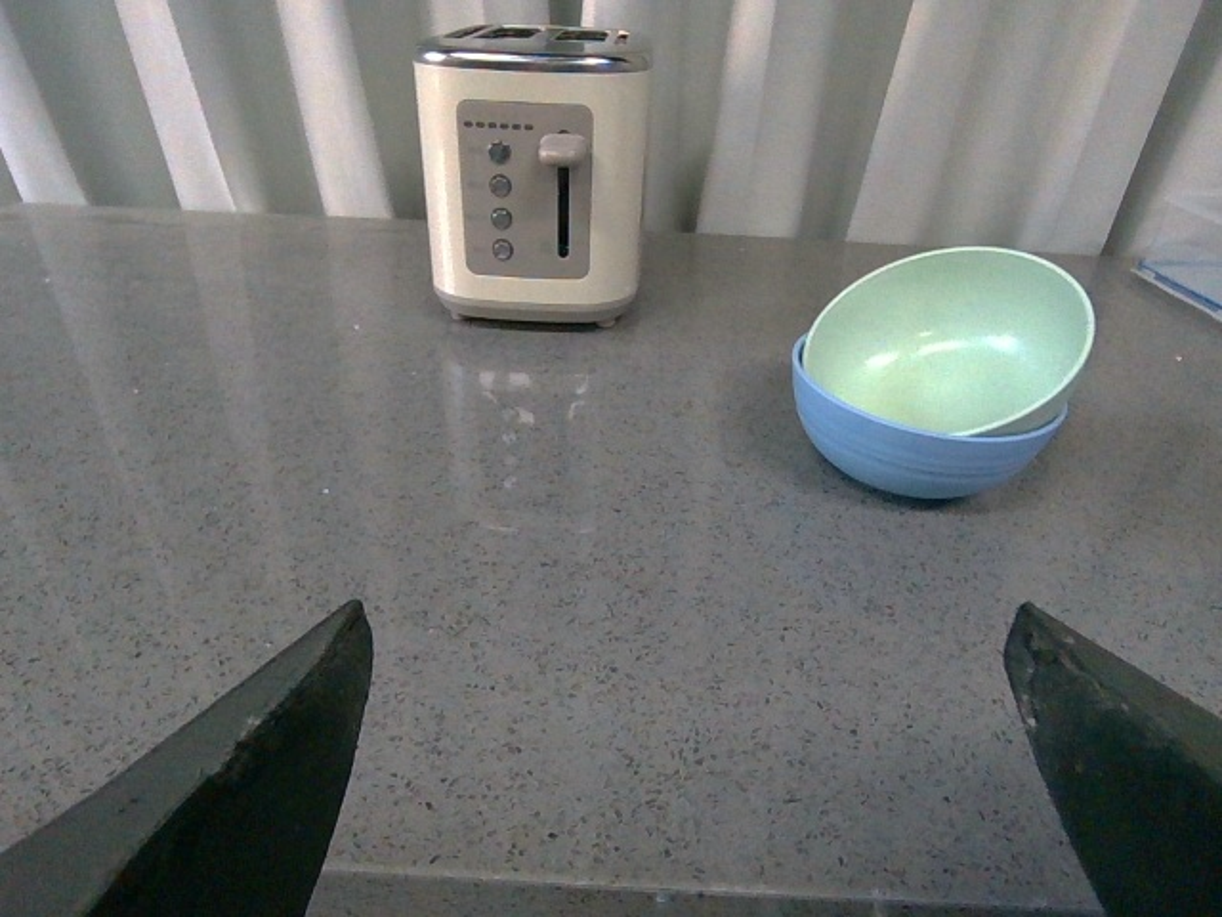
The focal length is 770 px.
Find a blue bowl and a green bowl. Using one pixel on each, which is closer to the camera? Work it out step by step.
Blue bowl: at (902, 459), depth ≈ 36.3 cm
Green bowl: at (961, 342), depth ≈ 42.8 cm
Depths: 36.3 < 42.8
Closer to the camera: blue bowl
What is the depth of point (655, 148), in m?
0.76
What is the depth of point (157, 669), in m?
0.28
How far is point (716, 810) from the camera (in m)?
0.24
